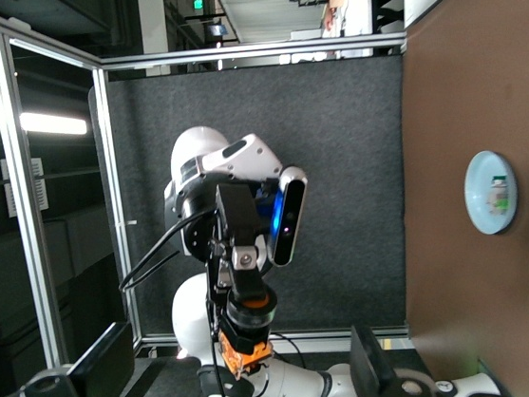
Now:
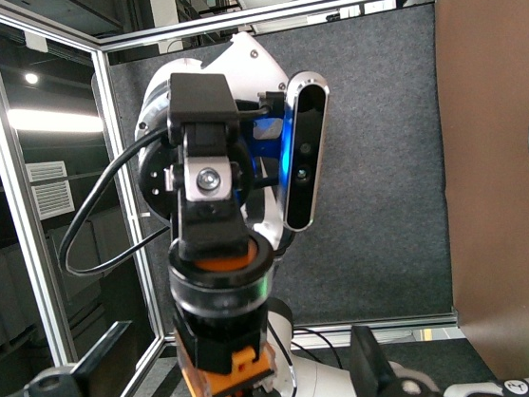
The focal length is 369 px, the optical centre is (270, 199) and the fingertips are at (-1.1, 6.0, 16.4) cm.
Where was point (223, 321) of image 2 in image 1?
[252, 330]
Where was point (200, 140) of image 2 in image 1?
[241, 236]
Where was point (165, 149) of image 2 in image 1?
[204, 220]
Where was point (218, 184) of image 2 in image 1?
[250, 261]
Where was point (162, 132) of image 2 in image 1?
[205, 213]
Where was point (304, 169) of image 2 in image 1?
[288, 227]
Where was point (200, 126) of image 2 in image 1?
[241, 229]
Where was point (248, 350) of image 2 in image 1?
[261, 344]
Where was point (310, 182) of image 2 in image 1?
[291, 235]
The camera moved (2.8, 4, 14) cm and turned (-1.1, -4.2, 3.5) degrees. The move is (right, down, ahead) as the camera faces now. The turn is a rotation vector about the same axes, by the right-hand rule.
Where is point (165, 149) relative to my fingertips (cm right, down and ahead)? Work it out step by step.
Same point in image 1: (204, 220)
Lens distortion: small
Corrected for the turn = (204, 220) rotated by (1.1, 4.2, -3.5) degrees = (233, 216)
Shift in x = 233 - 165 = 68 px
Pixels from centre = 233 - 270 = -37 px
Depth = (focal length * move right - pixels from centre * move ahead) / shift = (369 * 2.8 - (-37) * 14) / 68 = (1033.2 - (-518)) / 68 = 1551.2 / 68 = 22.8 cm
Right of the camera = (x - centre x) * depth / focal length = (165 - 270) * 22.8 / 369 = -6.5 cm
Down from the camera = (y - centre y) * depth / focal length = (149 - 199) * 22.8 / 369 = -3.1 cm
From the fingertips = (right, down, depth) - fingertips = (-6.5, -3.1, 22.8) - (-1.1, 6.0, 16.4) = (-5.4, -9.1, 6.4) cm
Would the fingertips close on that exact spot? no
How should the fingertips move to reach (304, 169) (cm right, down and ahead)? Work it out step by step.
Same point in image 1: (288, 227)
Lens distortion: small
Corrected for the turn = (288, 227) rotated by (1.1, 4.2, -3.5) degrees = (317, 218)
Shift in y = 218 - 169 = 49 px
Pixels from centre = 218 - 199 = 19 px
Depth = (focal length * move down - pixels from centre * move ahead) / shift = (369 * 4 - 19 * 14) / 49 = (1476 - 266) / 49 = 1210 / 49 = 24.7 cm
Right of the camera = (x - centre x) * depth / focal length = (304 - 270) * 24.7 / 369 = 2.3 cm
Down from the camera = (y - centre y) * depth / focal length = (169 - 199) * 24.7 / 369 = -2.0 cm
From the fingertips = (right, down, depth) - fingertips = (2.3, -2.0, 24.7) - (-1.1, 6.0, 16.4) = (3.4, -8.0, 8.3) cm
Would the fingertips close on that exact spot? no
